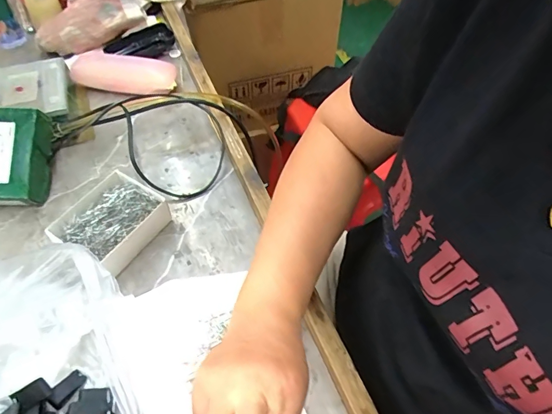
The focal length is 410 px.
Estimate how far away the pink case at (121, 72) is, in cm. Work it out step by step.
Edges: (65, 63), (177, 82)
True span ~ 16.7 cm
Span in the image = sqrt((177 - 65)**2 + (82 - 63)**2) = 114 px
Distance = focal length * true span / span in the image = 410 * 16.7 / 114 = 60.1 cm
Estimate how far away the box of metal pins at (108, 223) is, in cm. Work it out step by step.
Edges: (124, 173), (57, 243)
True span ~ 10.5 cm
Span in the image = sqrt((124 - 57)**2 + (243 - 173)**2) = 97 px
Distance = focal length * true span / span in the image = 410 * 10.5 / 97 = 44.4 cm
